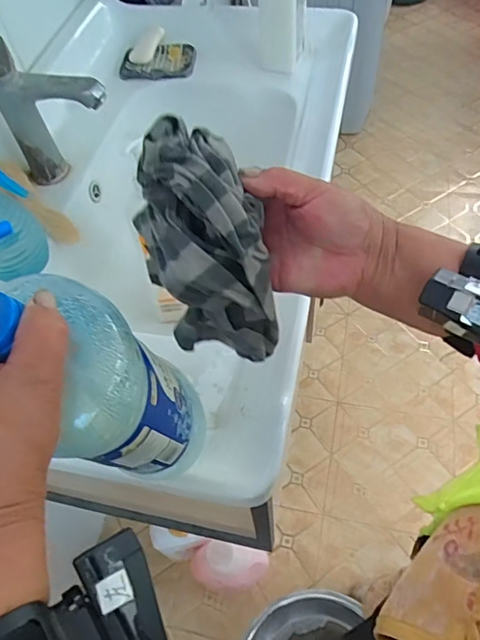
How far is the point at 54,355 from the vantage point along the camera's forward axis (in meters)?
0.235

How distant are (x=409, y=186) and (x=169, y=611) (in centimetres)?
162.7

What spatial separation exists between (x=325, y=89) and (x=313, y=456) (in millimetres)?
879

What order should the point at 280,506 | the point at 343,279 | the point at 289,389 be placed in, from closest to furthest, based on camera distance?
1. the point at 343,279
2. the point at 289,389
3. the point at 280,506

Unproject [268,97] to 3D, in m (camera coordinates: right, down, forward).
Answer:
(0.044, -0.348, 0.774)

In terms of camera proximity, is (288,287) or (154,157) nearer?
(154,157)

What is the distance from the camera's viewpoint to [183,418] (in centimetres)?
37.7

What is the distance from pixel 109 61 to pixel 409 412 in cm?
109.1

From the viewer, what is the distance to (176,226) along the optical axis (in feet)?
1.059

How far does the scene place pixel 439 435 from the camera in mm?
1299

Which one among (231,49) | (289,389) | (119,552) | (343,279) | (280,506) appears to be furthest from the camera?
(280,506)

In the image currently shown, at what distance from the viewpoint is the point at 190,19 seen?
0.842 m

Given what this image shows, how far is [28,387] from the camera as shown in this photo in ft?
0.737

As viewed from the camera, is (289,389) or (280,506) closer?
(289,389)

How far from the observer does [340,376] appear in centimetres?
140.6

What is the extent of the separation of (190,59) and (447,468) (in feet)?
3.616

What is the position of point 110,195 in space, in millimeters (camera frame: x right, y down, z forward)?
(-193, -186, 736)

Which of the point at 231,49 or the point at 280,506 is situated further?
the point at 280,506

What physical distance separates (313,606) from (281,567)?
124 millimetres

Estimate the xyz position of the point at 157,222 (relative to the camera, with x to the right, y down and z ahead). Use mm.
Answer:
(-55, -65, 328)

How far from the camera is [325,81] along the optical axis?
2.570 feet

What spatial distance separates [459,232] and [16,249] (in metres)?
1.595

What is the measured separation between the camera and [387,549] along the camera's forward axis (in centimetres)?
115.0
